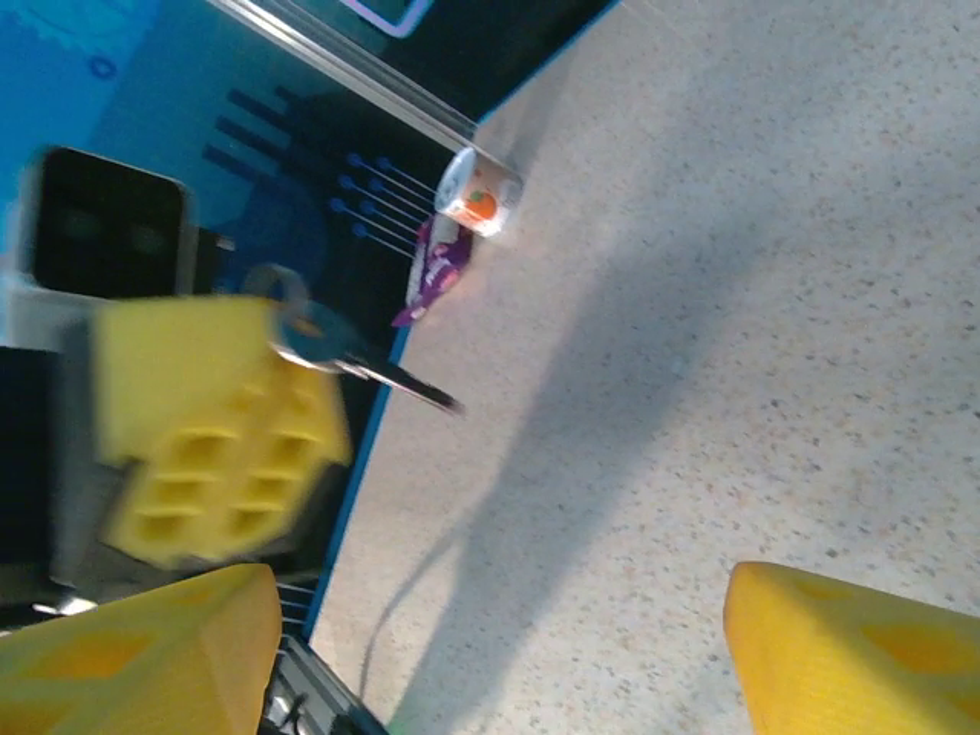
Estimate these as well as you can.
Prompt: Is the fingertip distance to the key @ column 331, row 348 shorter than 100 millimetres? Yes or no?
Response: yes

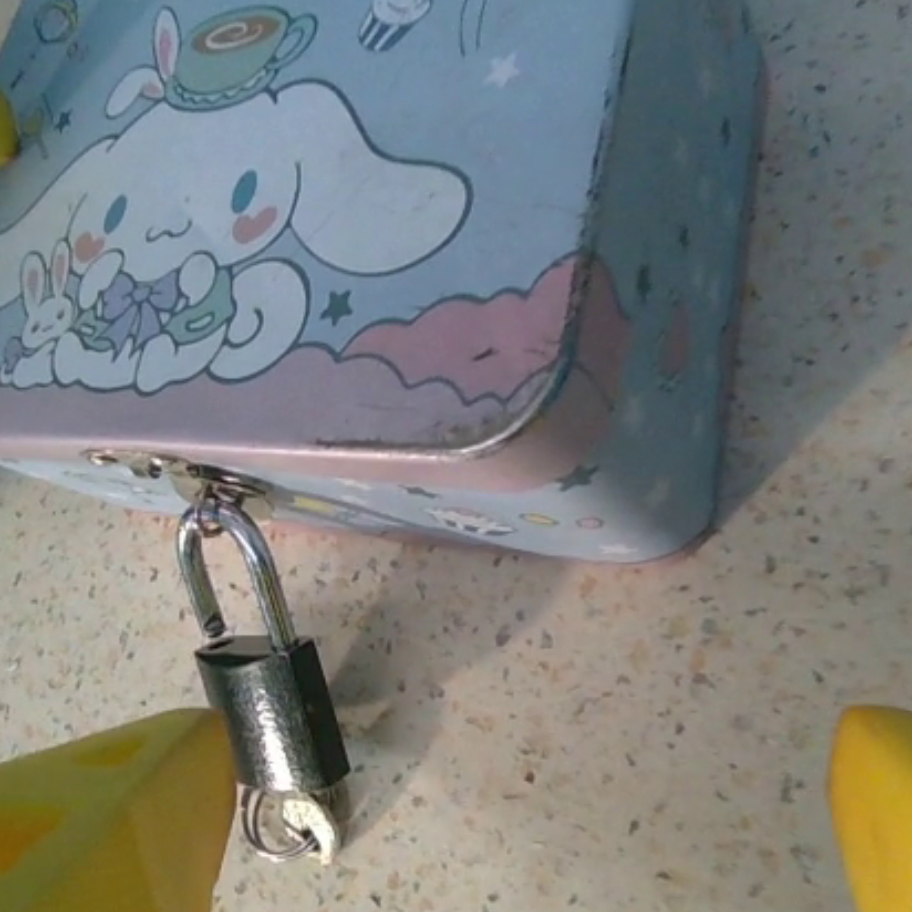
Prompt: Is the fingertip distance to the padlock @ column 271, row 700 shorter than 40 millimetres? Yes or no?
Response: no

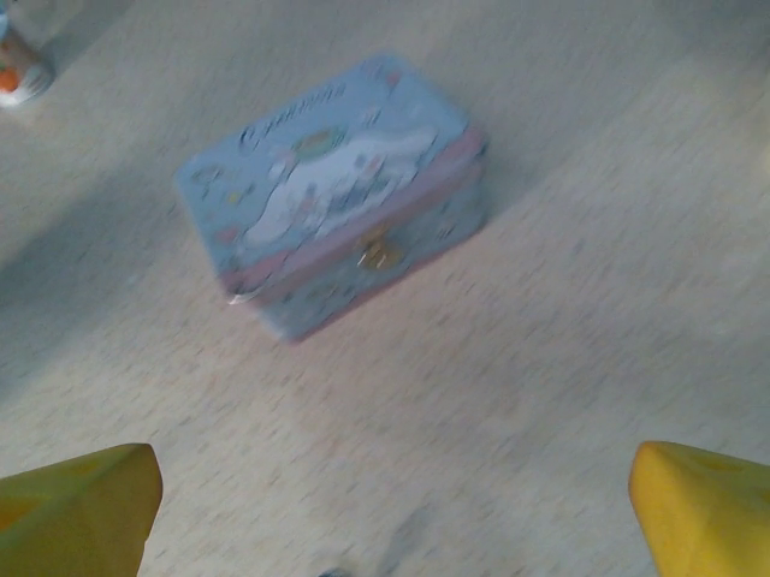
Prompt: Is the fingertip distance to the pale blue tin box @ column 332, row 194 shorter than 500 millimetres? Yes or no?
Response: yes

